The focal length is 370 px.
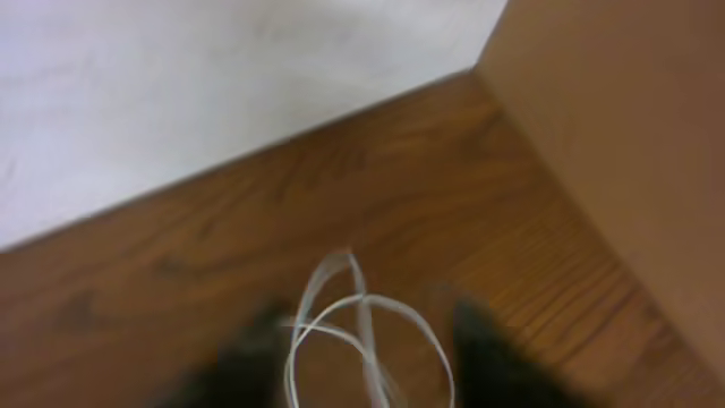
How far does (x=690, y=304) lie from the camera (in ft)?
1.056

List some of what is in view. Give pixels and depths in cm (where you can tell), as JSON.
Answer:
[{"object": "brown board", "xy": [613, 135], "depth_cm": 32.1}, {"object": "white cable", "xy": [363, 329]}]

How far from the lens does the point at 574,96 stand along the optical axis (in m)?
0.339

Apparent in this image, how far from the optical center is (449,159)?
1.268ft

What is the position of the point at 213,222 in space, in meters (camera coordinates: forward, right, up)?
(0.337, -0.134, -0.019)

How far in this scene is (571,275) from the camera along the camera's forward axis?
13.73 inches

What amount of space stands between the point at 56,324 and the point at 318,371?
214mm

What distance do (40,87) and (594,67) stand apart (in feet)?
1.319

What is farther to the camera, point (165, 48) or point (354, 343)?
point (354, 343)

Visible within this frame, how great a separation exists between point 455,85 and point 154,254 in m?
0.359

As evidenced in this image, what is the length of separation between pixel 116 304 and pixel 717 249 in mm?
486

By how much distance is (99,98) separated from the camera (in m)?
0.235

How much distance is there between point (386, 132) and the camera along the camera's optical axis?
1.288ft

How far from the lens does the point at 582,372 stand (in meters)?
0.316

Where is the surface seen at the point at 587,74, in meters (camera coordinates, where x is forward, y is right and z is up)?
(0.319, 0.200, 0.112)

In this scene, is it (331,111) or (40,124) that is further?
(331,111)

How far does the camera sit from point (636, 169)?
31.6cm

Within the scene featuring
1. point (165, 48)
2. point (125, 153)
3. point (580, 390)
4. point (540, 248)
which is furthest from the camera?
point (540, 248)
